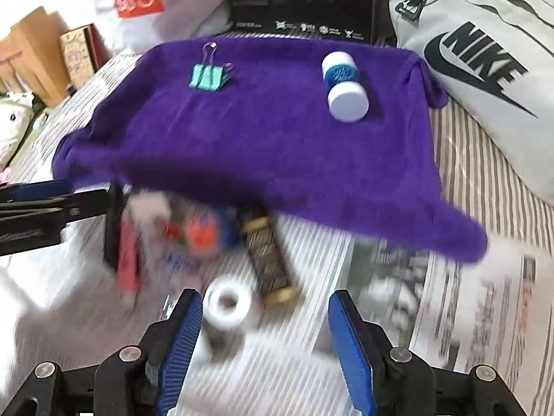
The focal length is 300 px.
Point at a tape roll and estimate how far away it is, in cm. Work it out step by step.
Position in the image: (230, 305)
Edge pixels: (232, 277), (232, 330)
Span in the image = 330 - 277 = 53 px
True span ≈ 3.1 cm
Depth = focal length × true span / span in the image = 300 × 3.1 / 53 = 17.5 cm
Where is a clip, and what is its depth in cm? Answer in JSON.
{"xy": [206, 76], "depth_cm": 30.9}
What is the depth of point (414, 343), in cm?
16.4
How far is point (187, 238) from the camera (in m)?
0.205
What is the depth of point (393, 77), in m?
0.271
